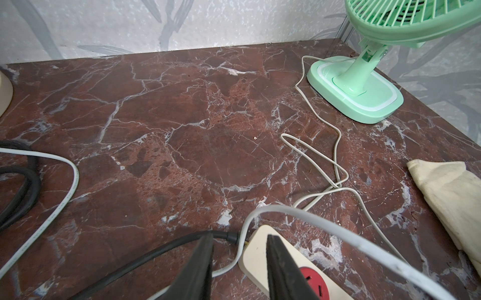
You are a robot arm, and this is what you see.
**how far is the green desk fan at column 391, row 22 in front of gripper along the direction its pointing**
0.223 meters

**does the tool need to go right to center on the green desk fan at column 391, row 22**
yes

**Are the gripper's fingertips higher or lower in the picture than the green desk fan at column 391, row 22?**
lower

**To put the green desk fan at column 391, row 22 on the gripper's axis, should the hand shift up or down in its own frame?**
up

